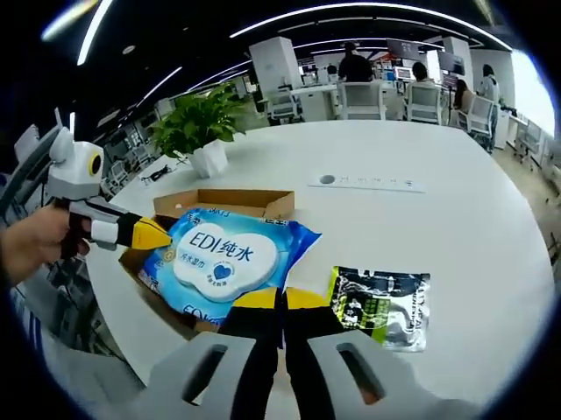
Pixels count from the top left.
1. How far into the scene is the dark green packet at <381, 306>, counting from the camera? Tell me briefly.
It's roughly 19.8 centimeters from the lens.
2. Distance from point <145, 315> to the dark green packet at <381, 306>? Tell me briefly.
Approximately 43.9 centimeters.
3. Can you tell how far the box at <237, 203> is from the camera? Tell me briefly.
Somewhere near 44.7 centimeters.
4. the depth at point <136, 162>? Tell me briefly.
The camera is 414.8 centimeters from point <136, 162>.
